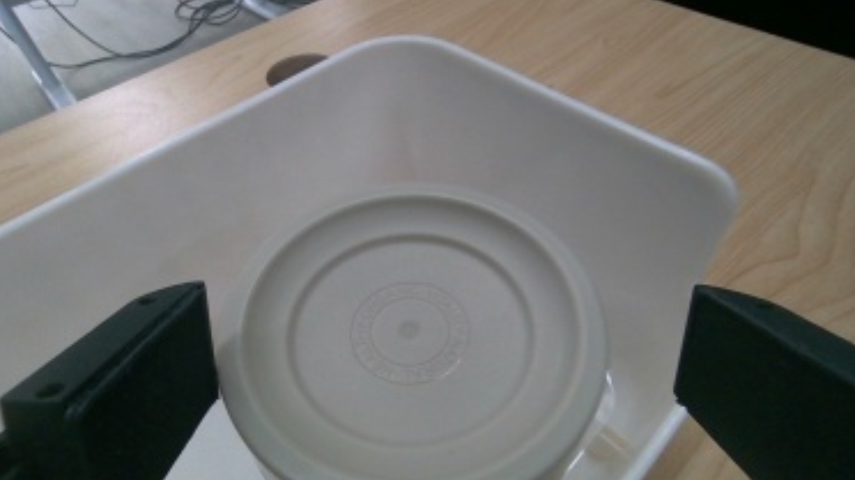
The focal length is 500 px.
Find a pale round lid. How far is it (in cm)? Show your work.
Location: (414, 357)
Opposite edges: (235, 426), (589, 284)
Size in pixels = √((589 − 235)² + (426 − 284)²) = 381 px
Physical size ≈ 7.5 cm
Distance = focal length × physical size / size in pixels = 500 × 7.5 / 381 = 9.8 cm
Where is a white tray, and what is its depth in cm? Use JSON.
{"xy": [407, 113], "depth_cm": 18.1}
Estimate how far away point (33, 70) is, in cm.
156.1
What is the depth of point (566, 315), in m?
0.10
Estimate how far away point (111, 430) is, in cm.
6.2
